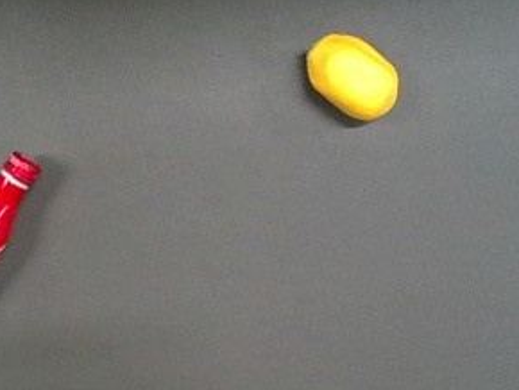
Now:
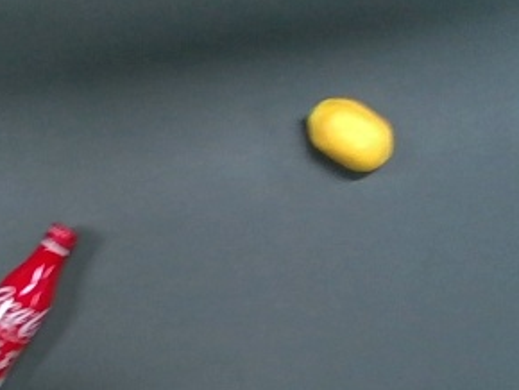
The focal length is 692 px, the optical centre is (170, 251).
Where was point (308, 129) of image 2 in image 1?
[307, 67]
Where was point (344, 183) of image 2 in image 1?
[341, 130]
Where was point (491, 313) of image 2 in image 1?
[480, 283]
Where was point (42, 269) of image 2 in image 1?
out of view
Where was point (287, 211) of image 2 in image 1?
[274, 157]
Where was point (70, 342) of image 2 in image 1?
[28, 281]
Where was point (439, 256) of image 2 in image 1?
[433, 218]
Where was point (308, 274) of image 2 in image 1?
[291, 227]
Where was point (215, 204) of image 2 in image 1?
[196, 143]
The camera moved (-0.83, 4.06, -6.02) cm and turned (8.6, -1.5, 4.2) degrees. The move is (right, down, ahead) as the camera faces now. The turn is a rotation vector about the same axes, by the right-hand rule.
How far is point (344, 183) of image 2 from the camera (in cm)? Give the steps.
Match in image 1: (341, 130)
Lens distortion: small
Corrected for the turn = (341, 130) rotated by (-8.6, 1.5, -4.2) degrees = (352, 222)
Parallax in y = 222 - 183 = 39 px
Pixels from centre = 222 - 251 = -29 px
Depth = (focal length * move down - pixels from centre * move ahead) / parallax = (692 * 4.06 - (-29) * (-6.02)) / 39 = (2809.52 - 174.58) / 39 = 2634.94 / 39 = 67.6 cm
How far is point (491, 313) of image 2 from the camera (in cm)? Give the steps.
Match in image 1: (480, 283)
Lens distortion: small
Corrected for the turn = (480, 283) rotated by (-8.6, 1.5, -4.2) degrees = (513, 365)
Parallax in y = 365 - 313 = 52 px
Pixels from centre = 365 - 251 = 114 px
Depth = (focal length * move down - pixels from centre * move ahead) / parallax = (692 * 4.06 - 114 * (-6.02)) / 52 = (2809.52 - (-686.28)) / 52 = 3495.8 / 52 = 67.2 cm
